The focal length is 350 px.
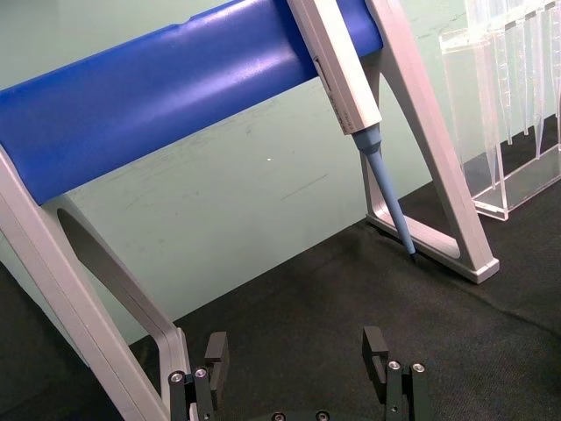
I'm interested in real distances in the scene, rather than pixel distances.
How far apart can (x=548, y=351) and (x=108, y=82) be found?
13.23 inches

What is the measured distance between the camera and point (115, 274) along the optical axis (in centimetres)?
30.5

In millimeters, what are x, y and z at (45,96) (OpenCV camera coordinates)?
(-148, -68, 214)

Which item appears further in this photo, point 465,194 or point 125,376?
point 465,194

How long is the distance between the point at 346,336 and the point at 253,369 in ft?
0.287

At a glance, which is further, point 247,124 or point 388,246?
point 247,124

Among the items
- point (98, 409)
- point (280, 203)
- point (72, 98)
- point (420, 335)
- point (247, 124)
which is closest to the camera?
point (72, 98)

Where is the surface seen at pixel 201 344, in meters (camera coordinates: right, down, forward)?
(-0.085, 0.146, 0.361)

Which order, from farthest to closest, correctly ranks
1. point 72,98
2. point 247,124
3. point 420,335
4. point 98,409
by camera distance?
1. point 247,124
2. point 98,409
3. point 420,335
4. point 72,98

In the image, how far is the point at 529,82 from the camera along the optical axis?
0.391m

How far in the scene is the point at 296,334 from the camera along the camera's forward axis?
32.0 cm

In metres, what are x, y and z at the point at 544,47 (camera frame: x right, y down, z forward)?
(0.283, -0.169, 0.368)

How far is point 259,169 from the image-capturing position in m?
0.710

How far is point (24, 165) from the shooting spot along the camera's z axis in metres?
0.213

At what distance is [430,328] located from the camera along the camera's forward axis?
27.0 centimetres

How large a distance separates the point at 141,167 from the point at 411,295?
1.702 feet

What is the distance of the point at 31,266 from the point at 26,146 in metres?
0.074

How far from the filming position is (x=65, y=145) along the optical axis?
0.715ft

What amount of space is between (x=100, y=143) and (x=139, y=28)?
44.7 centimetres

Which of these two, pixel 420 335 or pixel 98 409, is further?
pixel 98 409

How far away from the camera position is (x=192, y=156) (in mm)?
656

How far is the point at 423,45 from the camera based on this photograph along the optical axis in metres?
0.739

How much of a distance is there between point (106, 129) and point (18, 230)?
0.262 feet
